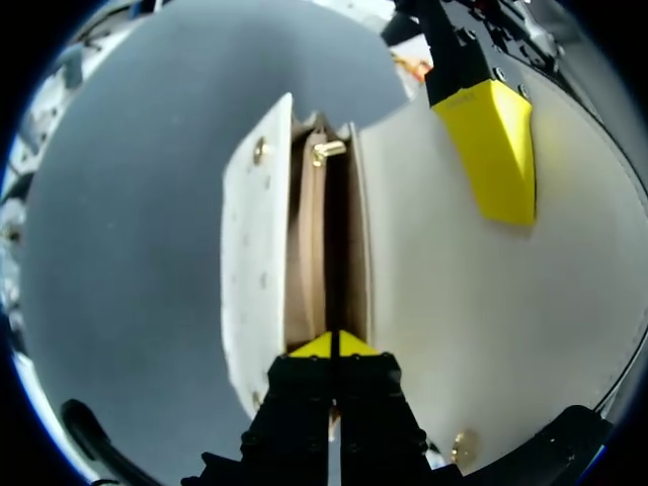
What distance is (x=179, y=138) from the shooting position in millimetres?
161

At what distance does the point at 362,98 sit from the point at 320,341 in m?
0.415

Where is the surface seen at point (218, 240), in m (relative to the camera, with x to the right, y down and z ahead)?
(-0.109, -0.011, 0.181)

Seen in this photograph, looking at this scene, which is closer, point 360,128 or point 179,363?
point 179,363

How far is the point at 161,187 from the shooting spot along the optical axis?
15.1 centimetres

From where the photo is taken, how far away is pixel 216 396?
0.153m

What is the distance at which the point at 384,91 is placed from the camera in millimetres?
385

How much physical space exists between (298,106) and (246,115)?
80mm

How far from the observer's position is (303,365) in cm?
7.2

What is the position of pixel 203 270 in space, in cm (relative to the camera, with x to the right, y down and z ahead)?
(-12.0, 1.7, 16.9)

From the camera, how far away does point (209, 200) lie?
17.9 centimetres

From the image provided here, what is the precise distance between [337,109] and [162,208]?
0.285m

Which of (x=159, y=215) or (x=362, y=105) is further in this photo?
(x=362, y=105)

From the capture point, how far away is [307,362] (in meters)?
0.073

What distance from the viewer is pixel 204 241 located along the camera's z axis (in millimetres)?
173

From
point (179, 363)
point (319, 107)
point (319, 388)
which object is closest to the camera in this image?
point (319, 388)

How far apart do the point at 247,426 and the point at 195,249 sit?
193 mm

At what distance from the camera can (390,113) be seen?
37.4 cm

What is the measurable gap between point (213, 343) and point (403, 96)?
0.634m

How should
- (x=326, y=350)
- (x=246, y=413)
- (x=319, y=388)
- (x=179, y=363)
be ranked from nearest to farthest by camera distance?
(x=319, y=388)
(x=326, y=350)
(x=179, y=363)
(x=246, y=413)

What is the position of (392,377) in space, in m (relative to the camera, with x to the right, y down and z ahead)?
(0.021, 0.045, 0.066)

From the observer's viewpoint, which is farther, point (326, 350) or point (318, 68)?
point (318, 68)

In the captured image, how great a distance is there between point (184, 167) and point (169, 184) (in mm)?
24
